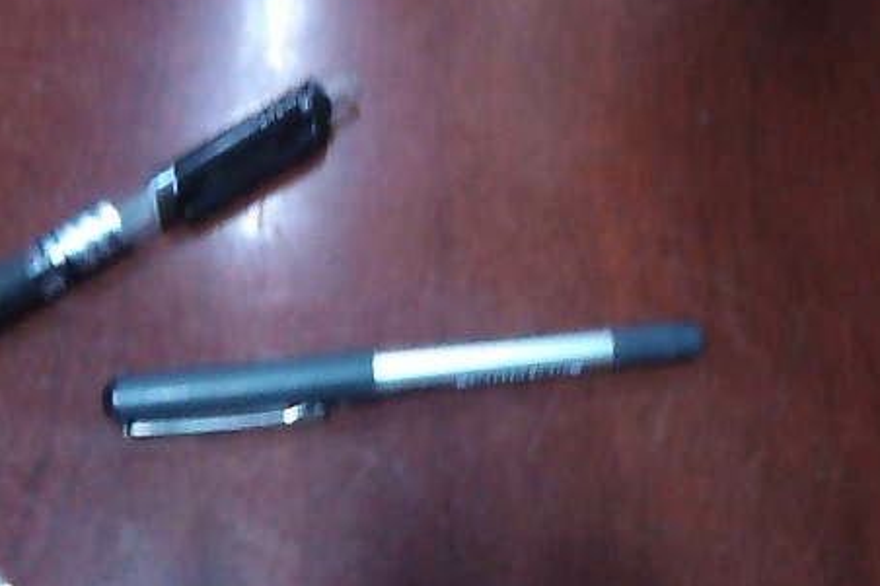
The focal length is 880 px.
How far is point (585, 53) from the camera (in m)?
0.25
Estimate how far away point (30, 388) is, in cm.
20.3
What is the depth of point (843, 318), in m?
0.22
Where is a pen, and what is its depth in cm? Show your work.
Location: (279, 392)
Edges: (106, 410), (699, 350)
Apparent size = sqrt((699 - 106)^2 + (410 - 350)^2) = 596 px
Real size: about 13.6 cm
Distance from the camera = focal length * real size / apparent size = 880 * 13.6 / 596 = 20.1 cm
